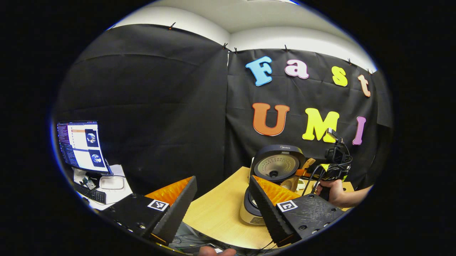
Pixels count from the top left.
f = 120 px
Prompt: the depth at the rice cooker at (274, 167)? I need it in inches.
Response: It's roughly 16.0 inches from the lens.

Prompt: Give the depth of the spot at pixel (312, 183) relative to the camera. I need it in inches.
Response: About 21.8 inches from the camera.

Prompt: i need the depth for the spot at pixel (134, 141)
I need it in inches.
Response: That's 19.3 inches.

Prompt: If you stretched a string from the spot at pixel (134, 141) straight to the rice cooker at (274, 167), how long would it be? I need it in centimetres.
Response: Looks like 73.4 centimetres.

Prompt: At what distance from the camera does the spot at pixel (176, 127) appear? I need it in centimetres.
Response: The spot at pixel (176, 127) sits about 69.5 centimetres away.

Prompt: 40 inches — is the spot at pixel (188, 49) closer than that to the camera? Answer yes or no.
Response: yes

